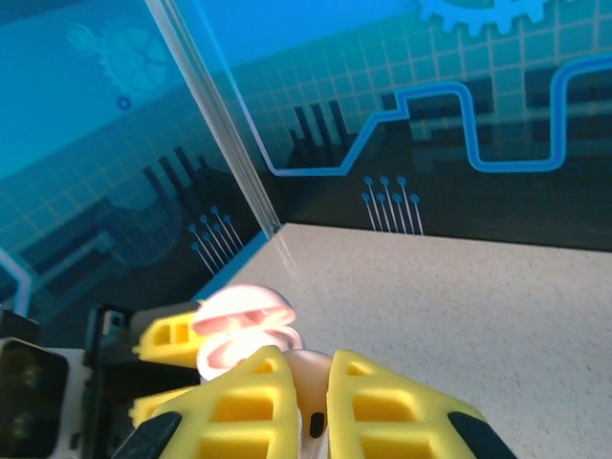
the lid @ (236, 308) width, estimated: 2.0 cm
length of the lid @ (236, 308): 4.2 cm
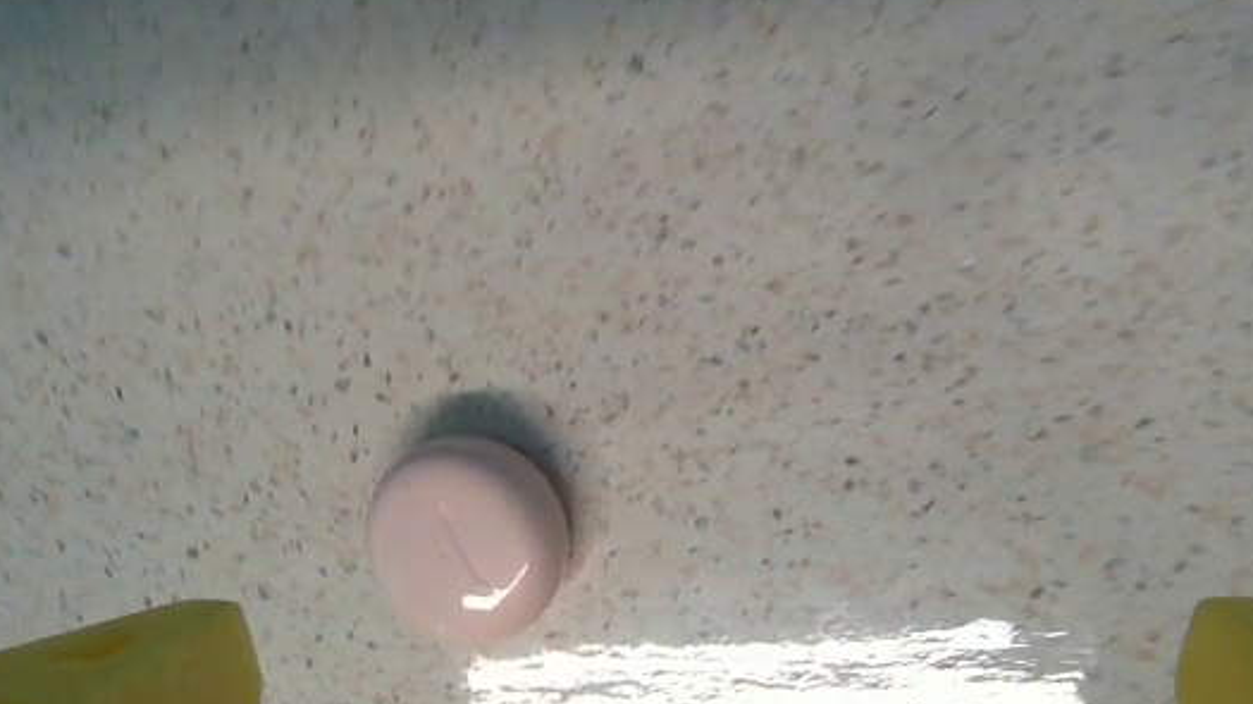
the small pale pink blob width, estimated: 4.6 cm
